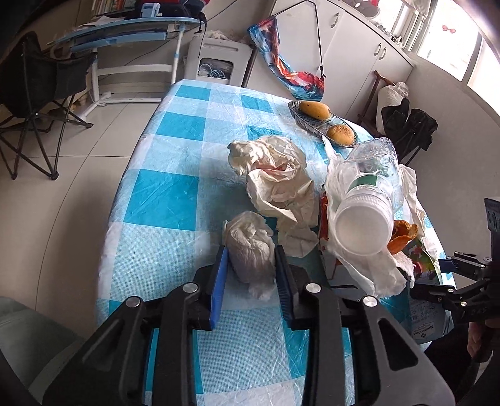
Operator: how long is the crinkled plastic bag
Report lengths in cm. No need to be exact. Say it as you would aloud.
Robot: Nine centimetres.
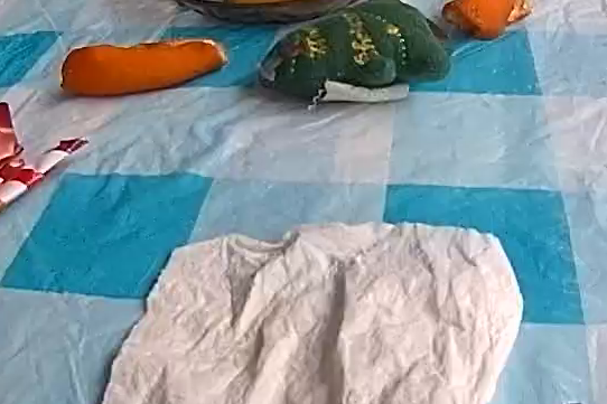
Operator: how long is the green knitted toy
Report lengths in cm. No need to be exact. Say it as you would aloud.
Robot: Seven centimetres.
